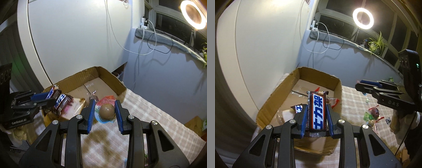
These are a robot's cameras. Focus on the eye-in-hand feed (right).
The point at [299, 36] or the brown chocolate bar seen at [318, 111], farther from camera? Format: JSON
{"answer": "point at [299, 36]"}

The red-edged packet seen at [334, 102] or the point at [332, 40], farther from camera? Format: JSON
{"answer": "point at [332, 40]"}

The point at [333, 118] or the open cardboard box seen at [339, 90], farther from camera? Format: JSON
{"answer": "open cardboard box seen at [339, 90]"}

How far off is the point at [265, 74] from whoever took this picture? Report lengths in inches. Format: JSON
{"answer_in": 7.8}

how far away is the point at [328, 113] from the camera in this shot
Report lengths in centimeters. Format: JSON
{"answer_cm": 9.7}

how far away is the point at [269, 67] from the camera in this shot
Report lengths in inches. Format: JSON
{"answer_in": 8.2}

